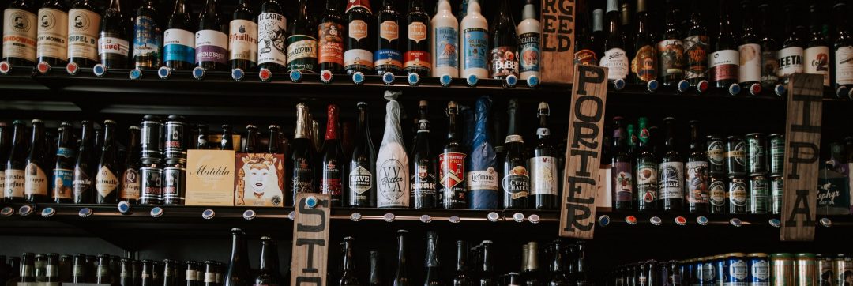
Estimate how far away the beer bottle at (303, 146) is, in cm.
219.9
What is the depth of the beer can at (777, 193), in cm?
225.2
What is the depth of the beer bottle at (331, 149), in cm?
222.1
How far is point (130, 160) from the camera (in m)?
2.13
